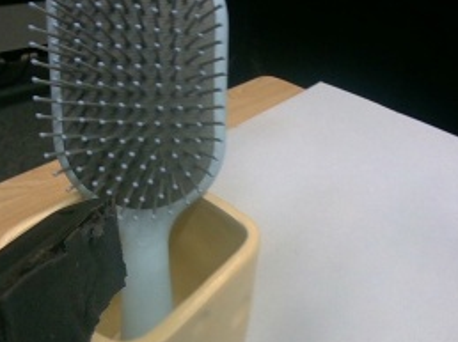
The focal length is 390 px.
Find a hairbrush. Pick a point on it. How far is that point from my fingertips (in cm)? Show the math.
Where the fingertips would meet: at (308, 224), depth ≈ 11.4 cm
Hairbrush: at (135, 48), depth ≈ 14.5 cm
Forward = object depth - fingertip depth = 14.5 - 11.4 = 3.1 cm
Right of the fingertips ≈ -6.2 cm
Down from the fingertips ≈ -6.4 cm
Total distance = sqrt(forward^2 + right^2 + down^2) = sqrt(3.1^2 + (-6.2)^2 + (-6.4)^2) = 9.4 cm
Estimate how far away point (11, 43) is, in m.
1.432
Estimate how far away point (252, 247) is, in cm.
16.1
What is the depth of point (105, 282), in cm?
8.1
